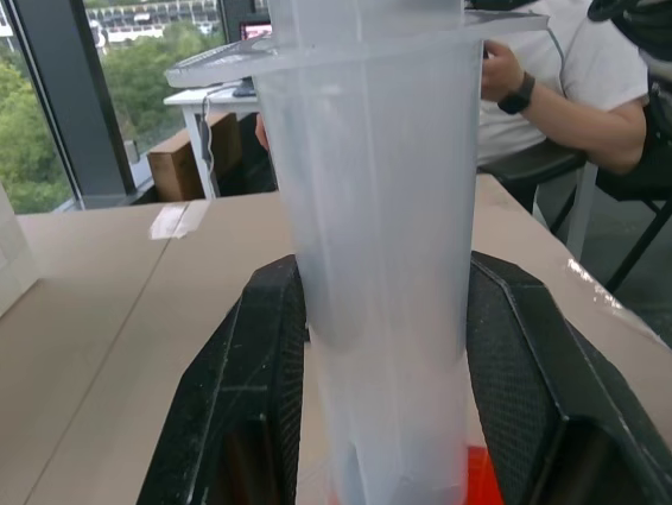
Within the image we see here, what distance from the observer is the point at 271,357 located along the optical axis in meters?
0.07

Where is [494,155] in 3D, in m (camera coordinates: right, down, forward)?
(0.317, -0.195, 0.927)

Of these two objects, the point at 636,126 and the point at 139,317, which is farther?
the point at 636,126

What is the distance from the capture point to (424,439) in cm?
9.8

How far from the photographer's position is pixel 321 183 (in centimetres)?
7.8

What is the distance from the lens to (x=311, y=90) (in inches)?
2.80

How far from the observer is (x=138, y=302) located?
423 millimetres

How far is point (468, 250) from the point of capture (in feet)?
0.29

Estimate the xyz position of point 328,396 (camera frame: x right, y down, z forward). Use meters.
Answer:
(-0.002, 0.031, 0.103)

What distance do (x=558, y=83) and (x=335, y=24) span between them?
0.98m

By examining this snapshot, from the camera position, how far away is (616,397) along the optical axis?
61 mm

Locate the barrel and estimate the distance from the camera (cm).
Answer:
[385, 252], 8.1 cm

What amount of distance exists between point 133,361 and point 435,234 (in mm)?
334

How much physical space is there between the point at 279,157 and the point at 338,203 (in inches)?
0.54

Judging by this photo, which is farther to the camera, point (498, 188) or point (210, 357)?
point (498, 188)

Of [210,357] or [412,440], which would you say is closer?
[210,357]

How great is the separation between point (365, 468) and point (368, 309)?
41 mm

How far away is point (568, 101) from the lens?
32.98 inches

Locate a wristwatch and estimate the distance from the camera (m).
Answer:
(513,101), 0.804 m
